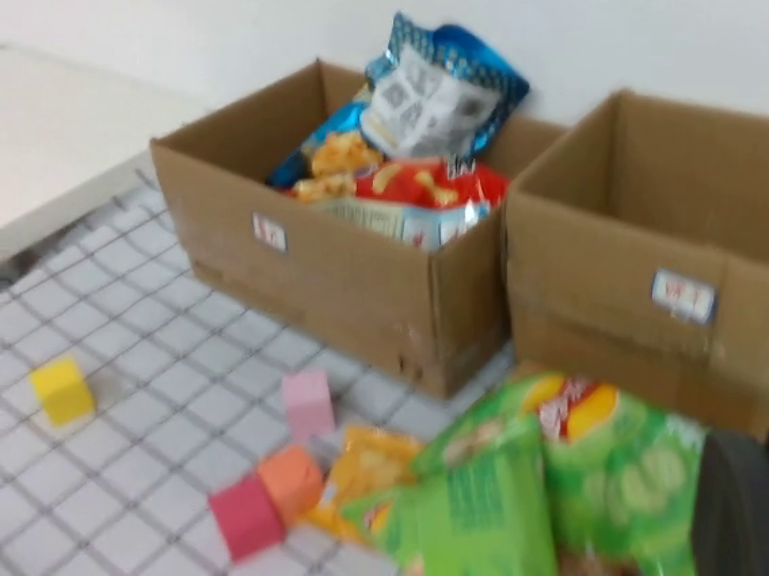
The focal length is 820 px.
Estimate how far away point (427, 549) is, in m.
0.445
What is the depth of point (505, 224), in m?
0.556
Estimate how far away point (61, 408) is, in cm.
64.1
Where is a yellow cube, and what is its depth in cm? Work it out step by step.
Location: (61, 391)
Edge pixels: (48, 362), (76, 419)
Size in pixels = sqrt((76 - 48)^2 + (419 - 362)^2) = 64 px
Actual size: about 5.0 cm
Distance = focal length * actual size / size in pixels = 820 * 5.0 / 64 = 64.1 cm
